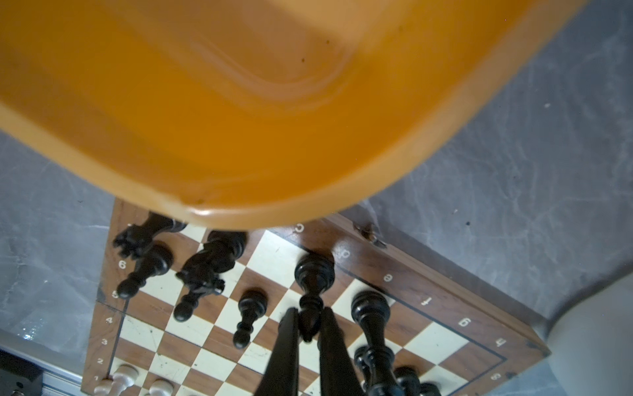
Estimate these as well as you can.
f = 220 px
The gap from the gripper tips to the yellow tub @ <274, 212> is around 7 cm.
